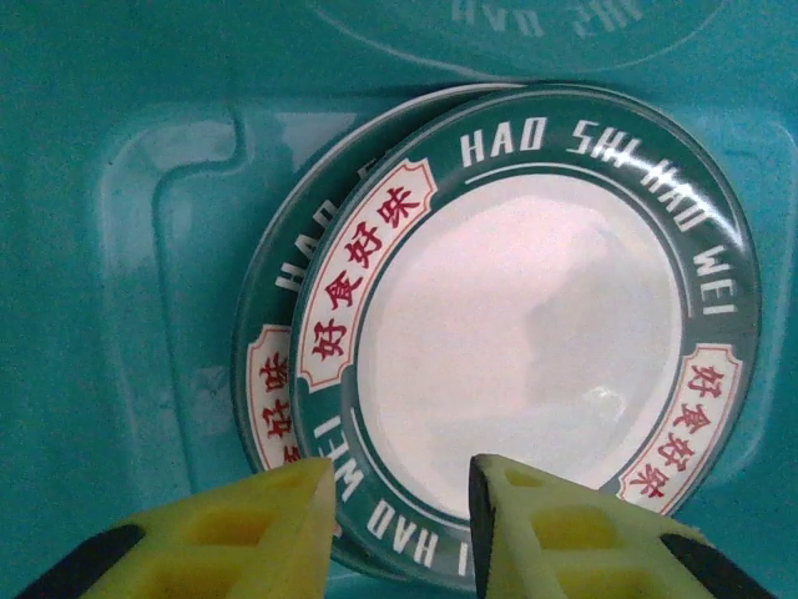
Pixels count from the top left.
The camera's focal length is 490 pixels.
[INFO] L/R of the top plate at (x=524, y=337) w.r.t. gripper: right
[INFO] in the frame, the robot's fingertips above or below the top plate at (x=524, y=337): below
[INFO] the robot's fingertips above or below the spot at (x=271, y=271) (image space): below
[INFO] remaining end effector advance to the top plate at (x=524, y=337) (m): 0.084
